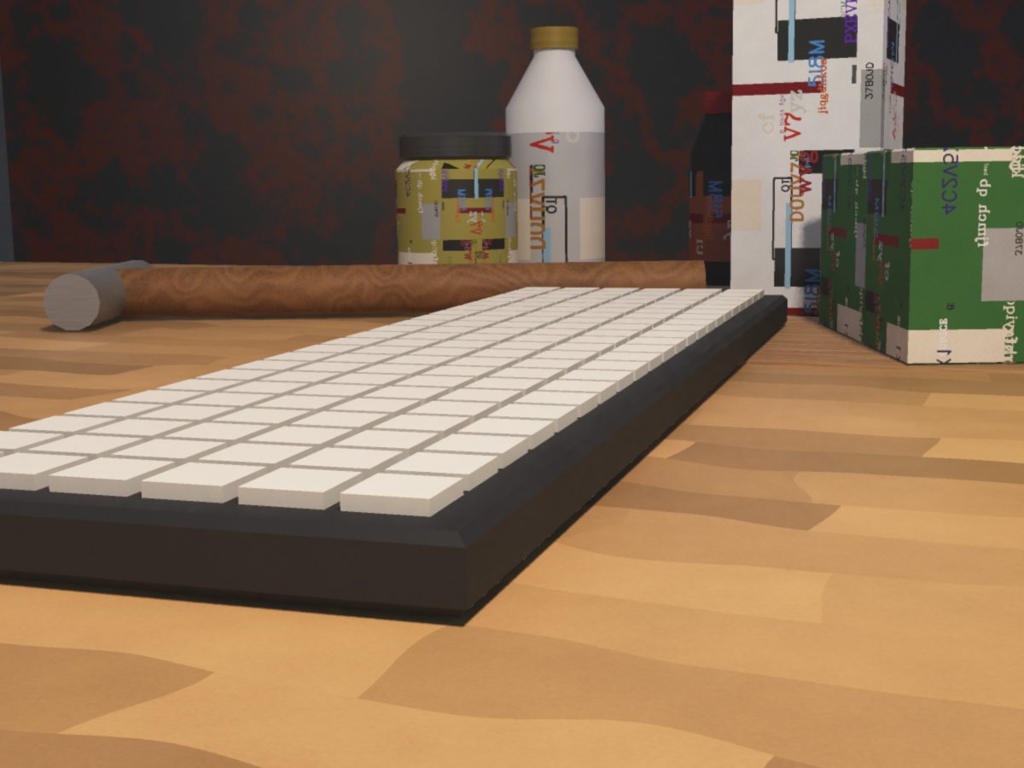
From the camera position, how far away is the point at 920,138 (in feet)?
10.571

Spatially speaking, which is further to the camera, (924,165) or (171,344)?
(171,344)

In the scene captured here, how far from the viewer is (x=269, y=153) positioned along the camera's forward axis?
306.4 cm

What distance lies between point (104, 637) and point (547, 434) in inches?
4.19

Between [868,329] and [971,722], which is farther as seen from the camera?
[868,329]

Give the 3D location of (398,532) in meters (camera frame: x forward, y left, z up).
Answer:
(0.214, 0.018, -0.023)

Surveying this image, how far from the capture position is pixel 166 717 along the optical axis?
0.587ft

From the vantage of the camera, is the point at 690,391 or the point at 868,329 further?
the point at 868,329

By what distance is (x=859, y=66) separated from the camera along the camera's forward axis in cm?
63.0

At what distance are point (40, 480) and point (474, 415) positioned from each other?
94mm

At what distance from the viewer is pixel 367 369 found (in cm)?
37.2

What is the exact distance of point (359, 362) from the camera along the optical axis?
1.274 ft

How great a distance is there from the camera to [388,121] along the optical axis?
3082 mm

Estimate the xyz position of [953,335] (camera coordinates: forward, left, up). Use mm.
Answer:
(483, -157, 17)

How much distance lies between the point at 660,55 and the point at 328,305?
2582 mm

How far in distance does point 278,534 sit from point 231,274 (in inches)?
19.00

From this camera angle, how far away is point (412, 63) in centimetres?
306.9
